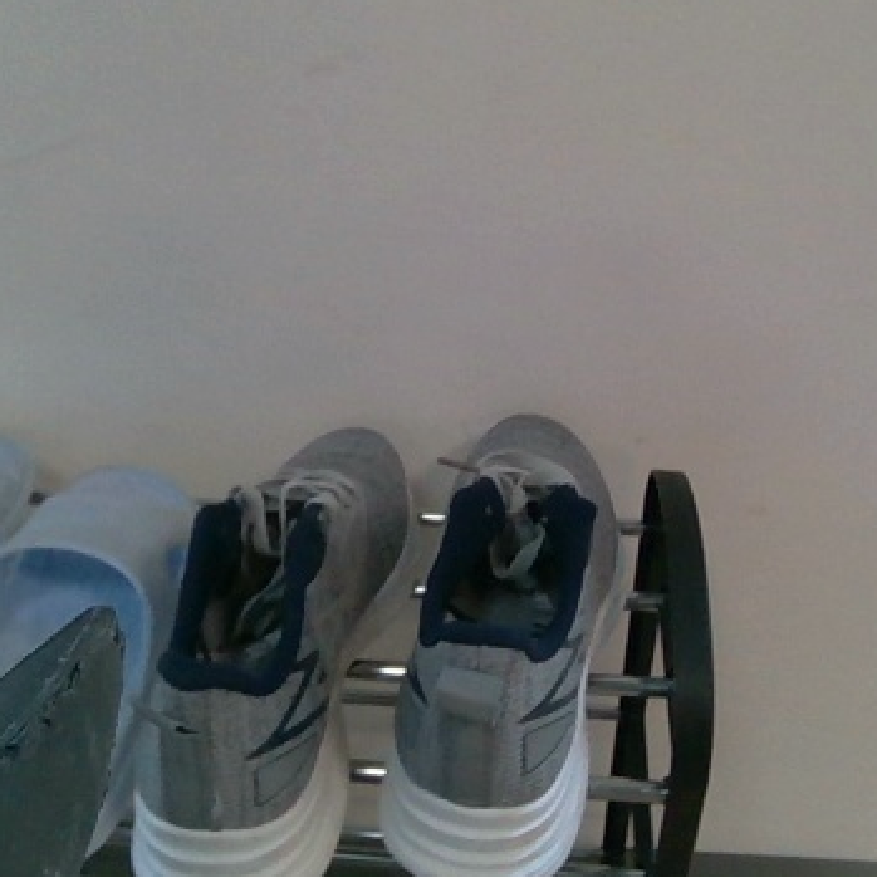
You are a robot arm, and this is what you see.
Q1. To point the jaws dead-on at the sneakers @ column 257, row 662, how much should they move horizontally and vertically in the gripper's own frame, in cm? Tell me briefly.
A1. 8.5 centimetres to the left and 20.3 centimetres down, roughly.

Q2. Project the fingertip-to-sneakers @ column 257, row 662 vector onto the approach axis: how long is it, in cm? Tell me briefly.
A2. Close to 20.9 centimetres.

